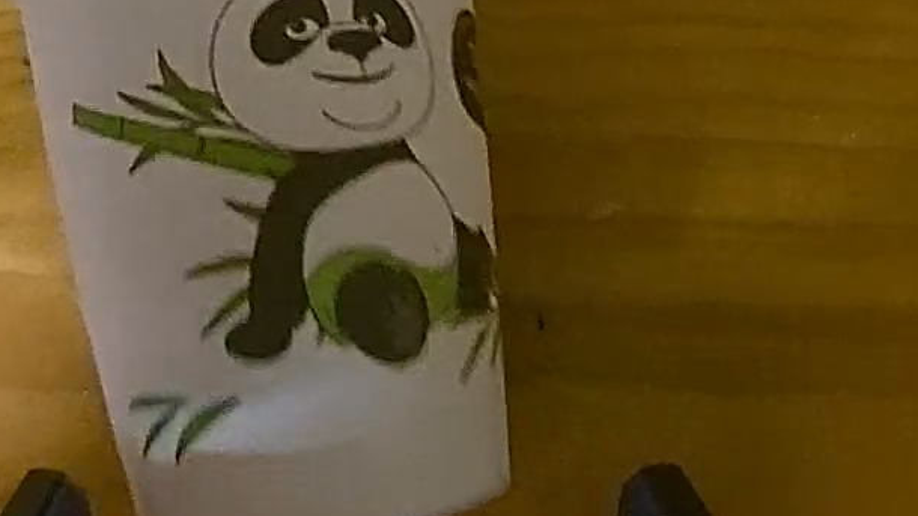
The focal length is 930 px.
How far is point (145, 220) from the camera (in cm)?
10.8
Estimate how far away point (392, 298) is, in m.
0.108
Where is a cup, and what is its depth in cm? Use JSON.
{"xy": [247, 8], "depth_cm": 10.6}
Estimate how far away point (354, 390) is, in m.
0.107
